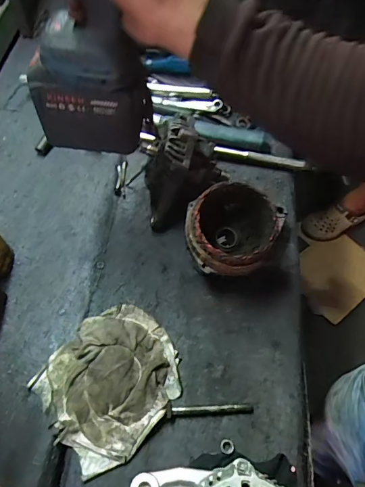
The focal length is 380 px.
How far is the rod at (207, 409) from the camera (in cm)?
45.5
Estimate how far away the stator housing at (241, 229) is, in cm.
49.9
